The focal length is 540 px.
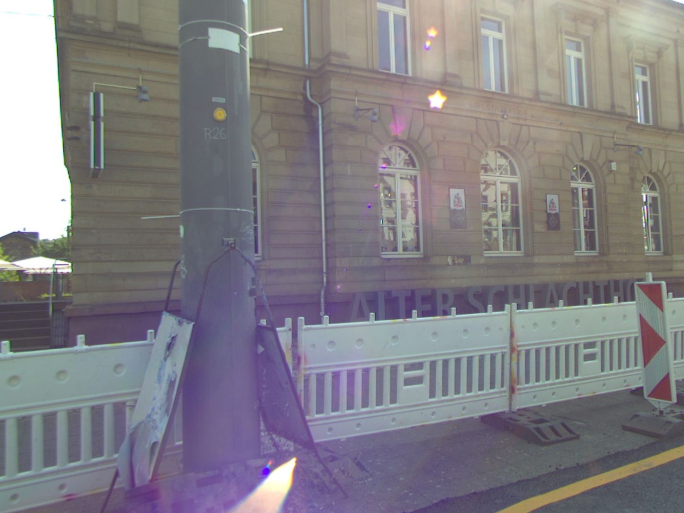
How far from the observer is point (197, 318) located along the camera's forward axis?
11.1m

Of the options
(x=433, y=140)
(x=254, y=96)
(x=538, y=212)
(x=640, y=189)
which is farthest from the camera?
(x=640, y=189)

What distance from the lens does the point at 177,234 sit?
434 inches

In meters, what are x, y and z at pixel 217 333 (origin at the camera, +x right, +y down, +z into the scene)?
(-2.56, 1.53, 11.26)

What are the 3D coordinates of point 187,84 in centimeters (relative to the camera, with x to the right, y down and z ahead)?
(-93, -100, 326)

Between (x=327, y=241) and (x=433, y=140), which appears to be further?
(x=433, y=140)

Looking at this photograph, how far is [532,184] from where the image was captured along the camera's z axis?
49.1ft

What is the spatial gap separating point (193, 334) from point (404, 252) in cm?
529

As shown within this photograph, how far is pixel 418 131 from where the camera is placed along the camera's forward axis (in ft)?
43.3

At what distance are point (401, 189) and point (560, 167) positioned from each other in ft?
17.6

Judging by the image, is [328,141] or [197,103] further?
[328,141]

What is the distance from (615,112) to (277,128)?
424 inches

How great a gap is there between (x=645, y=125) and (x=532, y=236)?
22.6ft

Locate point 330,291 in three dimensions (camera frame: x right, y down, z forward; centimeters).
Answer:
(-26, 75, 1218)

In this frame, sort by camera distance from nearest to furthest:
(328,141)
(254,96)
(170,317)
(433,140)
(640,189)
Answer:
(254,96), (170,317), (328,141), (433,140), (640,189)

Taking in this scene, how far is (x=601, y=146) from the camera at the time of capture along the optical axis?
638 inches

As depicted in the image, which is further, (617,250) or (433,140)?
(617,250)

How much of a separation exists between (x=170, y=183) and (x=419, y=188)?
601cm

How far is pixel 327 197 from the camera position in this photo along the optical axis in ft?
40.9

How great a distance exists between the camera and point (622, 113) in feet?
54.0

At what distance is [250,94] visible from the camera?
133 inches

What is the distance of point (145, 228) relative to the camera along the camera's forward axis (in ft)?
35.3

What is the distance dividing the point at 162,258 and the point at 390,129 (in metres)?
5.94
